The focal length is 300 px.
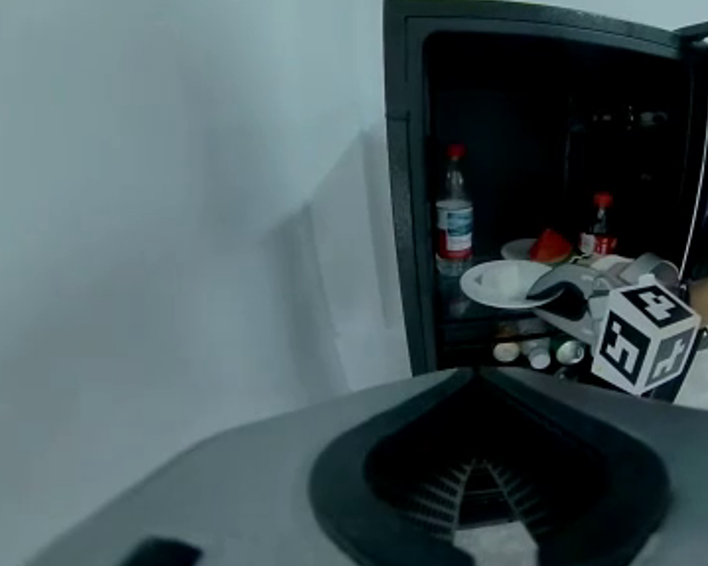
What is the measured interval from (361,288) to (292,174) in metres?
0.311

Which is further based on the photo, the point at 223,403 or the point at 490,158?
the point at 490,158

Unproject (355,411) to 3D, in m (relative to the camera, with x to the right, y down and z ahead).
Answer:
(-0.001, 0.037, 0.088)

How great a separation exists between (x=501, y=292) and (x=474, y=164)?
0.974 ft

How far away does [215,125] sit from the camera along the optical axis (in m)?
0.393

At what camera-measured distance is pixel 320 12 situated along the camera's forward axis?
0.482m

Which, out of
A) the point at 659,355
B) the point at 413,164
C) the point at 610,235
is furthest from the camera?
the point at 610,235

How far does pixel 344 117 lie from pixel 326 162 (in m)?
0.103

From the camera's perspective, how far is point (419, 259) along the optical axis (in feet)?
1.013

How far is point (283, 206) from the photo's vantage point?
599 mm

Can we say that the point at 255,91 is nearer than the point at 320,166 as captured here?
Yes

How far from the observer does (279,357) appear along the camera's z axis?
23.14 inches

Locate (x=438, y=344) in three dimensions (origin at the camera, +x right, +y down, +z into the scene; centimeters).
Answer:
(10.7, 8.3, 38.6)

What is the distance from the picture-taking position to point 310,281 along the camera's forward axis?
723mm

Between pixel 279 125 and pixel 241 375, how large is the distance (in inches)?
17.44

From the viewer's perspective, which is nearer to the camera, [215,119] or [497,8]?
[497,8]

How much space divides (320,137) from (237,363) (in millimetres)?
450

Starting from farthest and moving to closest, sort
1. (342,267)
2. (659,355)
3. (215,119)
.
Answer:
(342,267) → (215,119) → (659,355)

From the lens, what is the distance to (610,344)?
19.7 centimetres

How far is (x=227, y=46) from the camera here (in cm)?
37.0

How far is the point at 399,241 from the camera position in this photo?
0.303m

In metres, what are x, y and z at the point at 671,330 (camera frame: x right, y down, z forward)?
(0.229, 0.050, 0.142)

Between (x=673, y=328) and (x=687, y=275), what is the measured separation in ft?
0.558
